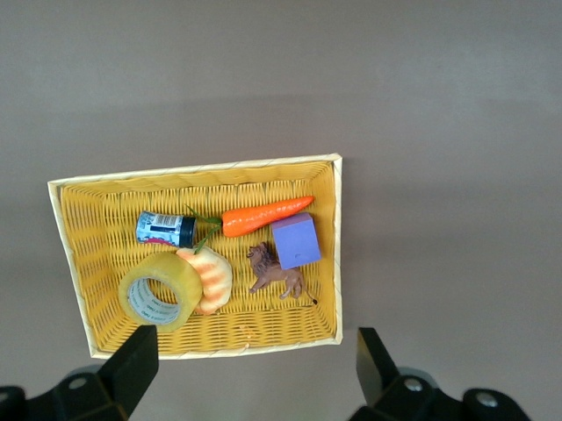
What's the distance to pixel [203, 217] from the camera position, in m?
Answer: Estimated at 0.512 m.
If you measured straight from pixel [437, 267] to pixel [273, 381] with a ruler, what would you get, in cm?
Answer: Looks like 35.2 cm.
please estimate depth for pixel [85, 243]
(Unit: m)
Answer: Roughly 0.493 m from the viewpoint.
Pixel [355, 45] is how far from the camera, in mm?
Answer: I'd say 483 mm.
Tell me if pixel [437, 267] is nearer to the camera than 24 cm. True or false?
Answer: false
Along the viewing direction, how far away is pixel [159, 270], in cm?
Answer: The depth is 47.7 cm.
